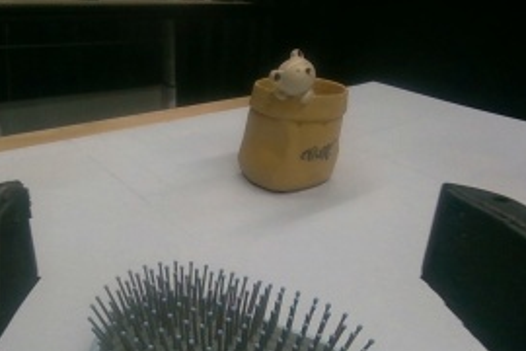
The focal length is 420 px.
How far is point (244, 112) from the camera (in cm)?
54.2
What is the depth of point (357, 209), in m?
0.325
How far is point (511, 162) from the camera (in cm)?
42.5
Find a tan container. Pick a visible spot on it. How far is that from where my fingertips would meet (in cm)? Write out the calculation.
Where the fingertips would meet: at (227, 208), depth ≈ 10.8 cm
Tan container: at (289, 147), depth ≈ 32.3 cm
Forward = object depth - fingertip depth = 32.3 - 10.8 = 21.5 cm
Right of the fingertips ≈ 5.6 cm
Down from the fingertips ≈ -5.6 cm
Total distance = sqrt(forward^2 + right^2 + down^2) = sqrt(21.5^2 + 5.6^2 + (-5.6)^2) = 22.9 cm
